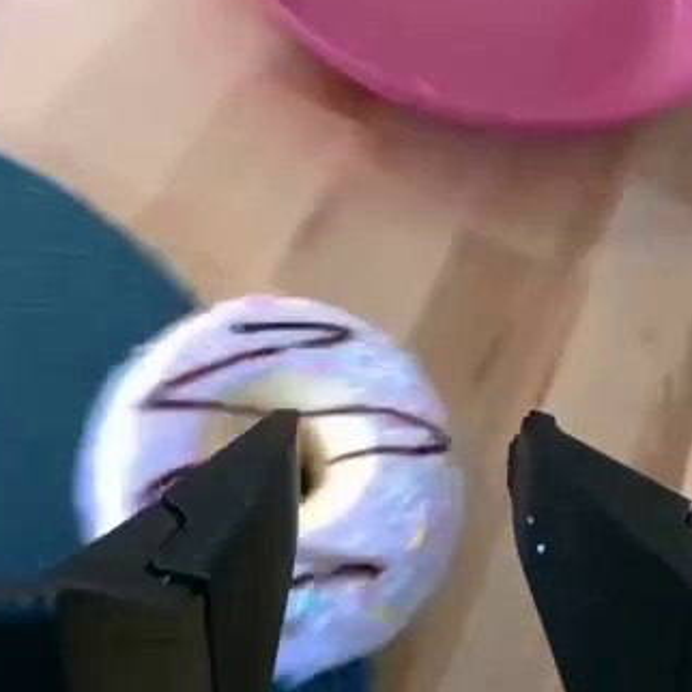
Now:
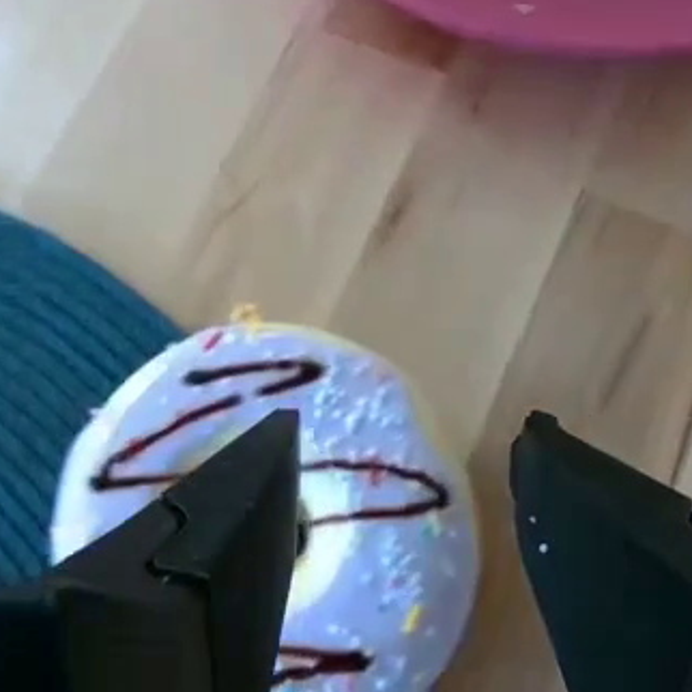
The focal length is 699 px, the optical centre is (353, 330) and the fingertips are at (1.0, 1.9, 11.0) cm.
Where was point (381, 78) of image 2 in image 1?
[307, 119]
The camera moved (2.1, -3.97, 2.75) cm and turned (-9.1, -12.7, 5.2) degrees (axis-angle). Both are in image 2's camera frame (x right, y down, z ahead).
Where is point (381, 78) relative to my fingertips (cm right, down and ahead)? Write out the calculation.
In image 1: (307, 119)
Lens distortion: small
Without the rotation = (307, 119) rotated by (9.1, 12.7, -5.2) degrees = (439, -13)
Parallax in y = -13 - 78 = -91 px
Pixels from centre = -13 - 330 = -343 px
Depth = (focal length · move down - pixels from centre · move ahead) / parallax = (699 · (-3.97) - (-343) · 2.75) / (-91) = (-2775.03 - (-943.25)) / (-91) = -1831.78 / (-91) = 20.1 cm
Right of the camera = (x - centre x) · depth / focal length = (381 - 353) · 20.1 / 699 = 0.8 cm
Down from the camera = (y - centre y) · depth / focal length = (78 - 330) · 20.1 / 699 = -7.2 cm
Offset = (right, down, depth) - fingertips = (0.8, -7.2, 20.1) - (1.0, 1.9, 11.0) = (-0.2, -9.1, 9.1) cm
If I closed now, would that point be between the fingertips? no
